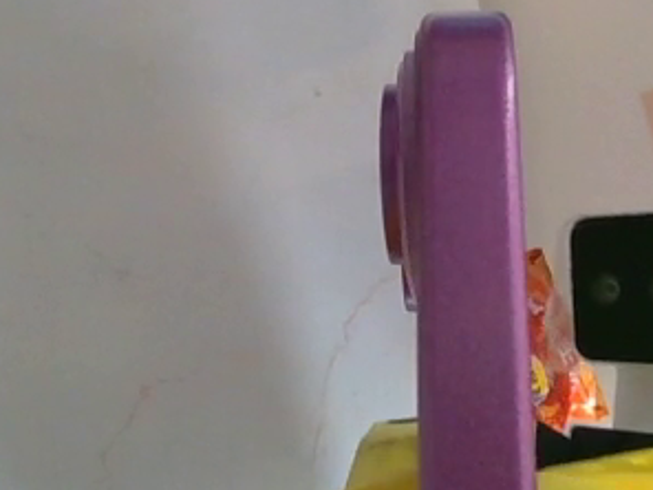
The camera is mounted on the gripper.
For this image, determine the depth of the surface at [426, 272].
around 61 mm
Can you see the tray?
no
Say the depth of the surface at [605, 104].
around 692 mm
